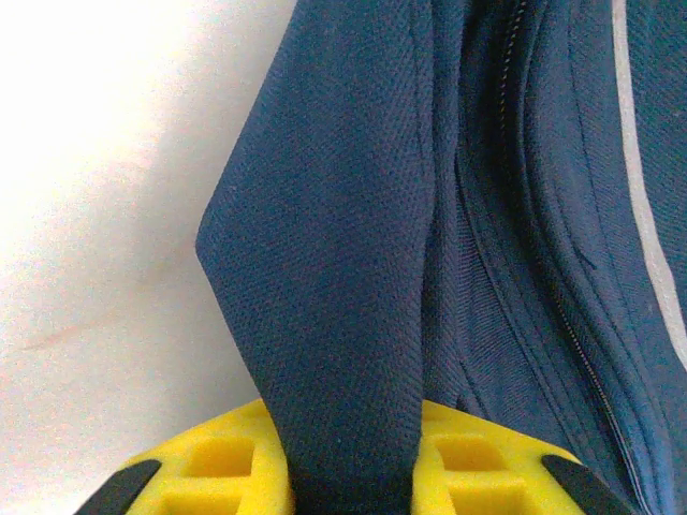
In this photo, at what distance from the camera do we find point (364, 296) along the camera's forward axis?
0.217 ft

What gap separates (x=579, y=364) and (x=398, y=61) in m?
0.17

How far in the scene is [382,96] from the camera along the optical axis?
6.8 cm

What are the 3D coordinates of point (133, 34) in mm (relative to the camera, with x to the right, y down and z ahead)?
(-54, -57, 108)

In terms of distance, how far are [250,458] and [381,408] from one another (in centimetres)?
2.6

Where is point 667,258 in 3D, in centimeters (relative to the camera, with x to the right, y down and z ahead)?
(15.6, 0.1, 20.1)

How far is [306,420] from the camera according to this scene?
6.7cm

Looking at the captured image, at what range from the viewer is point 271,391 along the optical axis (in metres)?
0.07

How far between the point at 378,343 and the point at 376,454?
1.7 cm

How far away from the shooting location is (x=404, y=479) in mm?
66

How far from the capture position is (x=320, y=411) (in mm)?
66

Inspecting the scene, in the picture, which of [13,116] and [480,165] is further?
[480,165]

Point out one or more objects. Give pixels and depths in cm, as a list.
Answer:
- student bag (354, 268): 6.7 cm

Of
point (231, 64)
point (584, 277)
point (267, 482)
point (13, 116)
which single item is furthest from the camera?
point (584, 277)

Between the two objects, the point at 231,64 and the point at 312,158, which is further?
the point at 231,64

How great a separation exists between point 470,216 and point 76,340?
4.94 inches

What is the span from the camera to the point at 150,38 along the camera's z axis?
11.0cm

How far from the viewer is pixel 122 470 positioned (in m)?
0.06
